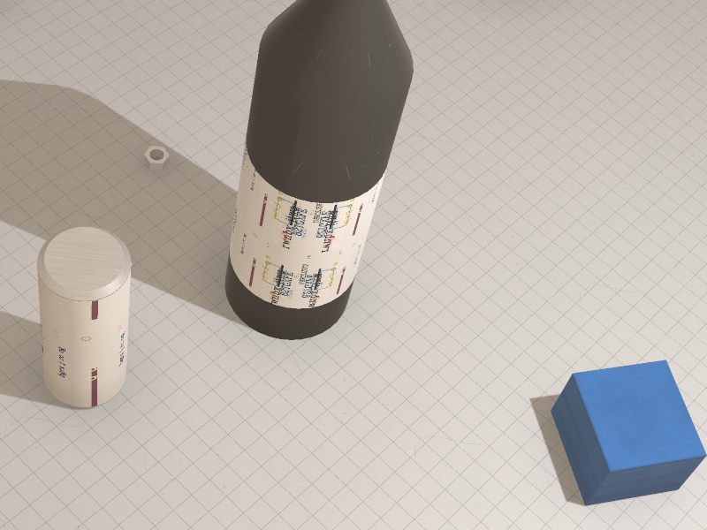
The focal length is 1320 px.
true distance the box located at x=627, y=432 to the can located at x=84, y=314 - 350 mm.
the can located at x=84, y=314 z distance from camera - 759 mm.
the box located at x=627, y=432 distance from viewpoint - 846 mm.
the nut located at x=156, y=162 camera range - 966 mm.
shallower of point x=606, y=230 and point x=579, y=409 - Point x=579, y=409.
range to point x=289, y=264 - 835 mm.
